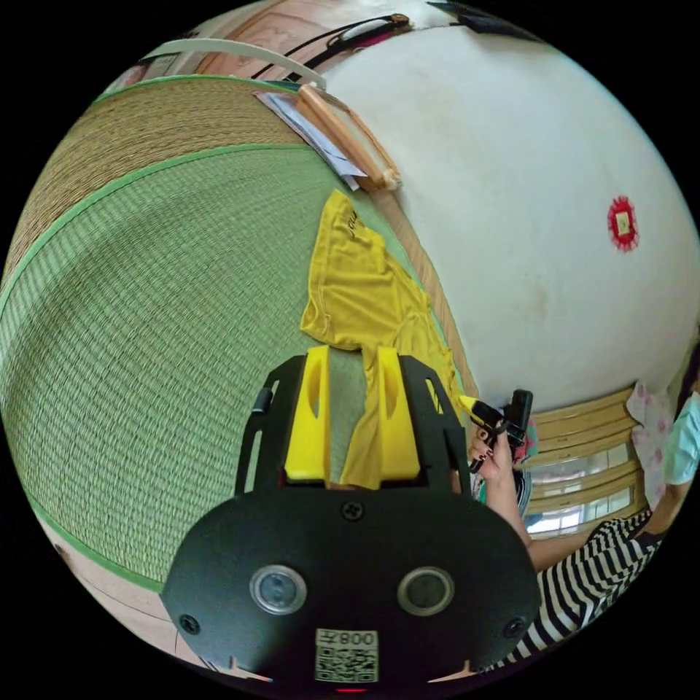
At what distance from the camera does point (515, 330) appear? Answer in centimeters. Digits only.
87.2
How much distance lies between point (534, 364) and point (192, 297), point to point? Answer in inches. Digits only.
60.5
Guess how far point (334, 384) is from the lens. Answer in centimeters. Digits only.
23.5
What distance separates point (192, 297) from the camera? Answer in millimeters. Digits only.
130
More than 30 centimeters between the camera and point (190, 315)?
No
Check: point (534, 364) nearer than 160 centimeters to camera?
Yes
